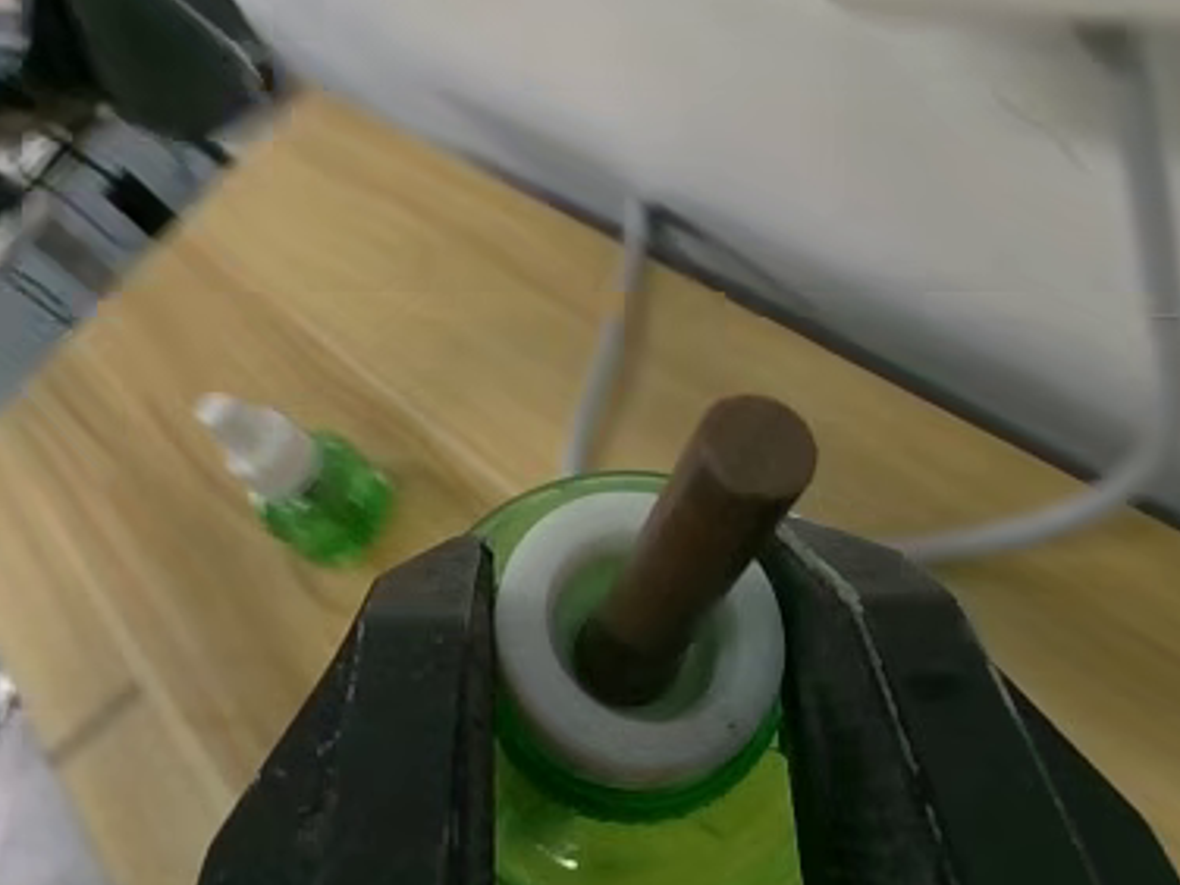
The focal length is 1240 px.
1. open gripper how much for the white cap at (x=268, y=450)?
2.7 cm
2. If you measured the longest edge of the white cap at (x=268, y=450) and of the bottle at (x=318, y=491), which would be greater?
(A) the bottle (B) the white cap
(A)
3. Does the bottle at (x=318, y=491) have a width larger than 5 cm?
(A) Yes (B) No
(B)
